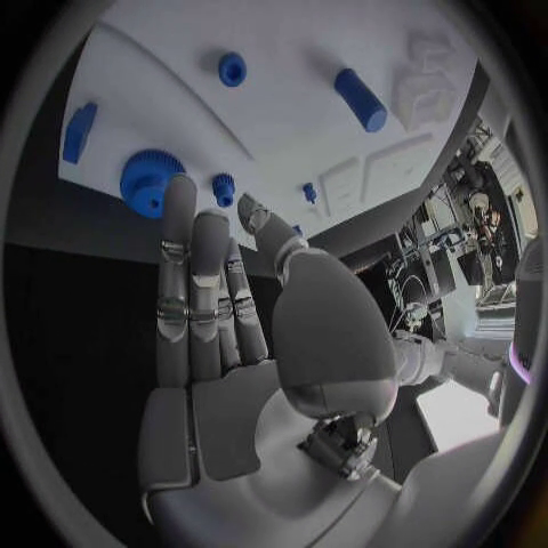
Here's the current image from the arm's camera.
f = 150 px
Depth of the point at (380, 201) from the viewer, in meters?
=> 0.244
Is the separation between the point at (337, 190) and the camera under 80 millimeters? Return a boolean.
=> false
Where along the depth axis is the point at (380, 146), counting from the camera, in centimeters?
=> 12.4
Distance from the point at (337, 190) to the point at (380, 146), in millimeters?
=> 73
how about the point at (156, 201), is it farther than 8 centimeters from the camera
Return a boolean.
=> true
